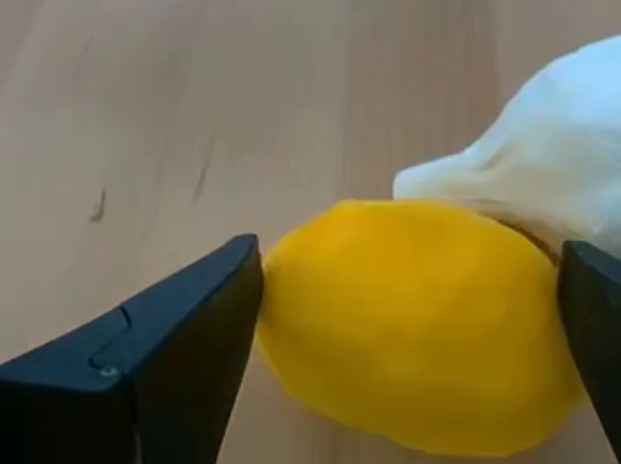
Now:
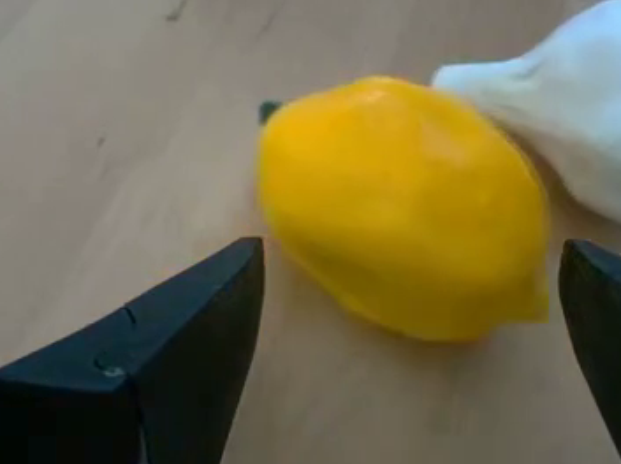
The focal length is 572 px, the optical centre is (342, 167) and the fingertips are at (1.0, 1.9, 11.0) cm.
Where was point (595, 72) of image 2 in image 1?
[569, 156]
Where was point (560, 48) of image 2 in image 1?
[518, 131]
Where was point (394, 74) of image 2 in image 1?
[351, 192]
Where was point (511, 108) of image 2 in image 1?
[487, 201]
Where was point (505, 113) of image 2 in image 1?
[482, 206]
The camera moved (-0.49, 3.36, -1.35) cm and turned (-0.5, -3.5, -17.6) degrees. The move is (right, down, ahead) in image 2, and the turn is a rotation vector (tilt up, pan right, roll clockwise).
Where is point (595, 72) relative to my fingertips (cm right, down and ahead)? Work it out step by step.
Same point in image 1: (569, 156)
Lens distortion: small
Without the rotation = (569, 156) rotated by (0.5, 3.5, 17.6) degrees = (603, 227)
Shift in y = 227 − 72 = 155 px
Pixels from centre = 227 − 167 = 60 px
Depth = (focal length × move down − pixels from centre × move ahead) / shift = (572 × 3.36 − 60 × (-1.35)) / 155 = (1921.92 − (-81)) / 155 = 2002.92 / 155 = 12.9 cm
Right of the camera = (x − centre x) × depth / focal length = (595 − 342) × 12.9 / 572 = 5.7 cm
Down from the camera = (y − centre y) × depth / focal length = (72 − 167) × 12.9 / 572 = -2.1 cm
From the fingertips = (right, down, depth) − fingertips = (5.7, -2.1, 12.9) − (1.0, 1.9, 11.0) = (4.7, -4.0, 1.9) cm
Would closing now pinch that exact spot? no
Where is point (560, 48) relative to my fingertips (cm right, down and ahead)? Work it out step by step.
Same point in image 1: (518, 131)
Lens distortion: small
Without the rotation = (518, 131) rotated by (0.5, 3.5, 17.6) degrees = (560, 187)
Shift in y = 187 − 48 = 139 px
Pixels from centre = 187 − 167 = 20 px
Depth = (focal length × move down − pixels from centre × move ahead) / shift = (572 × 3.36 − 20 × (-1.35)) / 139 = (1921.92 − (-27)) / 139 = 1948.92 / 139 = 14.0 cm
Right of the camera = (x − centre x) × depth / focal length = (560 − 342) × 14.0 / 572 = 5.3 cm
Down from the camera = (y − centre y) × depth / focal length = (48 − 167) × 14.0 / 572 = -2.9 cm
From the fingertips = (right, down, depth) − fingertips = (5.3, -2.9, 14.0) − (1.0, 1.9, 11.0) = (4.3, -4.8, 3.0) cm
Would closing now pinch that exact spot? no
